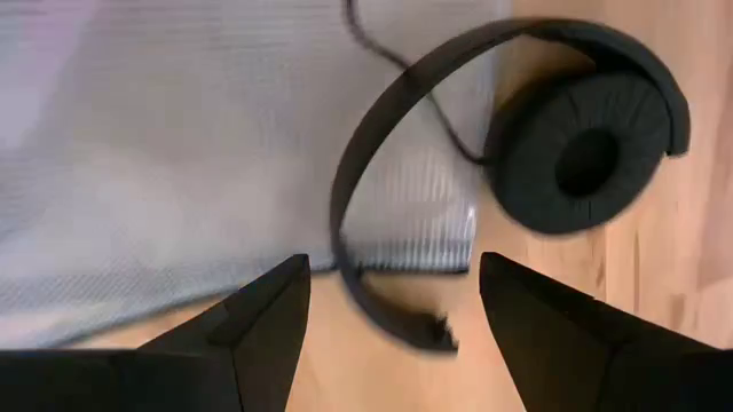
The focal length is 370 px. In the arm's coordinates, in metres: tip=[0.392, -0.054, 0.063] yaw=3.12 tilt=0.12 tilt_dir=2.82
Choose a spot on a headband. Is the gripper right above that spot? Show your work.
Headband: pixel (367, 149)
Where the gripper would land: (370, 191)
Gap right in the picture ≈ -0.002 m
Gap up in the picture ≈ 0.021 m
Picture right, in the arm's axes = (cos(yaw), sin(yaw)) = (cos(3.12), sin(3.12)) = (-1.000, 0.022)
Picture up, in the arm's axes = (-sin(yaw), cos(yaw)) = (-0.022, -1.000)
Move = gap right · picture right + gap up · picture up = -0.002 · (-1.000, 0.022) + 0.021 · (-0.022, -1.000) = (0.002, -0.021) m
New position = tip + move = (0.392, -0.054) + (0.002, -0.021) = (0.394, -0.075) m
Distance to move = √(0.002² + (-0.021)²) = 0.021 m
Lined up (within 0.02 m)? 0.021 ≥ 0.02, so no
